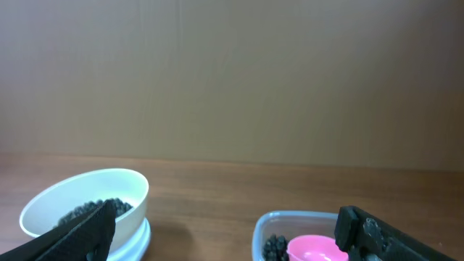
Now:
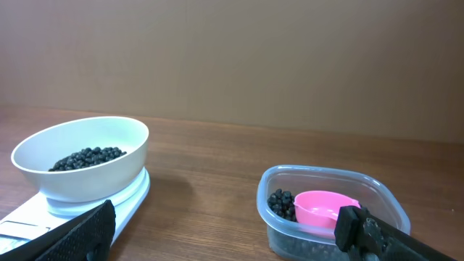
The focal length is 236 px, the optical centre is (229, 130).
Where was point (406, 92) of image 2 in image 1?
[389, 126]
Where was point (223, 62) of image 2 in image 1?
[216, 106]
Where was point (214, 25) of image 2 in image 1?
[207, 74]
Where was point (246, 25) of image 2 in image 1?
[235, 72]
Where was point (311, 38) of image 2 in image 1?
[296, 82]
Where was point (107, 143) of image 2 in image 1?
[109, 194]
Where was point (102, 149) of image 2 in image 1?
[104, 201]
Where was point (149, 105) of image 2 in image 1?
[147, 148]
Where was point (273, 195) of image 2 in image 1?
[268, 241]
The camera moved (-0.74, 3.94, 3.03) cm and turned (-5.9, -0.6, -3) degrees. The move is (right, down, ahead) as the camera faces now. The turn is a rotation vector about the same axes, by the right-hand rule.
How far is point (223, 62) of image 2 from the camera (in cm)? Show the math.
Match in image 1: (216, 106)
Lens distortion: small
Without the rotation = (216, 106) rotated by (5.9, 0.6, 3) degrees = (220, 81)
Disparity in y = 81 - 62 = 19 px
Pixels from centre = 81 - 130 = -49 px
Depth = (focal length × move down - pixels from centre × move ahead) / disparity = (236 × 3.94 - (-49) × 3.03) / 19 = (929.84 - (-148.47)) / 19 = 1078.31 / 19 = 56.8 cm
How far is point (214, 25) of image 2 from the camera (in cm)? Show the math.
Match in image 1: (207, 74)
Lens distortion: small
Without the rotation = (207, 74) rotated by (5.9, 0.6, 3) degrees = (213, 47)
Disparity in y = 47 - 25 = 22 px
Pixels from centre = 47 - 130 = -83 px
Depth = (focal length × move down - pixels from centre × move ahead) / disparity = (236 × 3.94 - (-83) × 3.03) / 22 = (929.84 - (-251.49)) / 22 = 1181.33 / 22 = 53.7 cm
